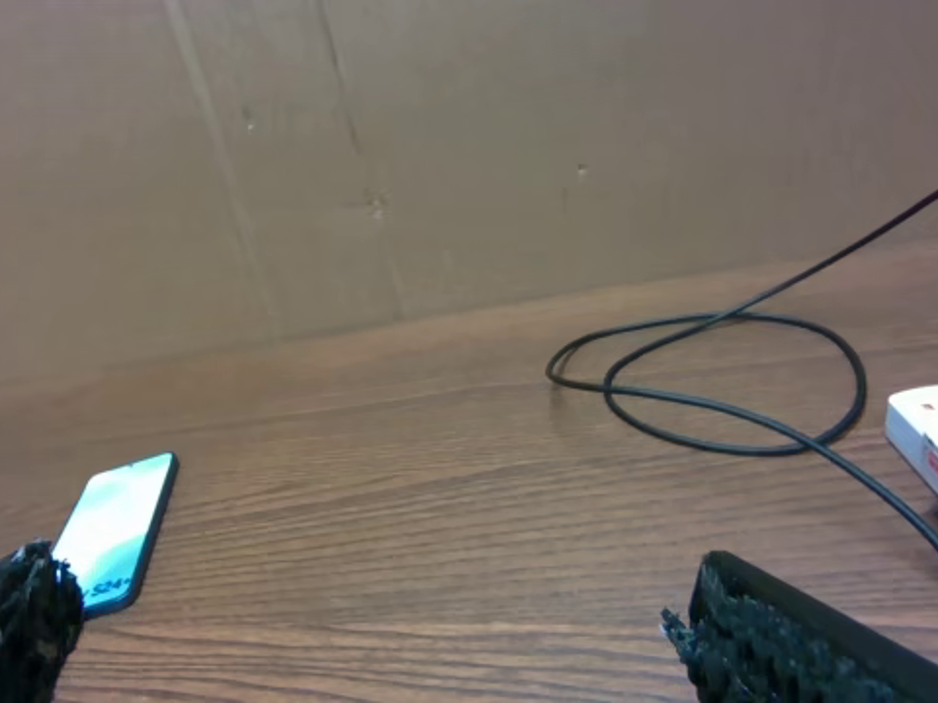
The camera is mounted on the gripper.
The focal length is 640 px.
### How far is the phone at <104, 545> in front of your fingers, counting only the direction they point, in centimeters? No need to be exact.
26 cm

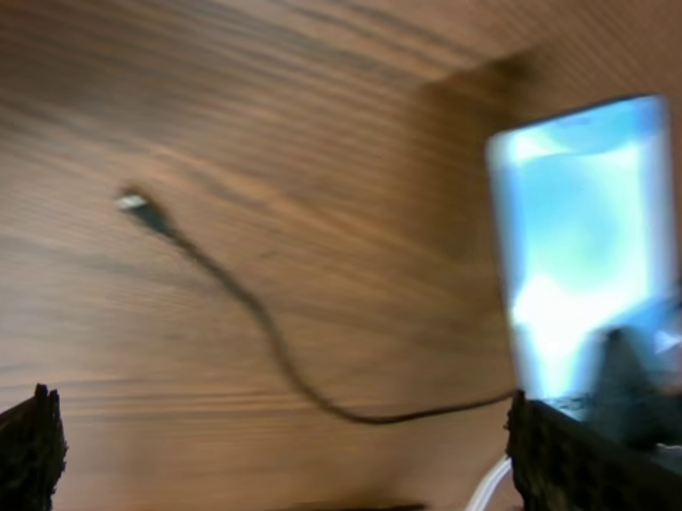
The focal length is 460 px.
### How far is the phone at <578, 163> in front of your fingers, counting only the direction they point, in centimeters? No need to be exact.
13 cm

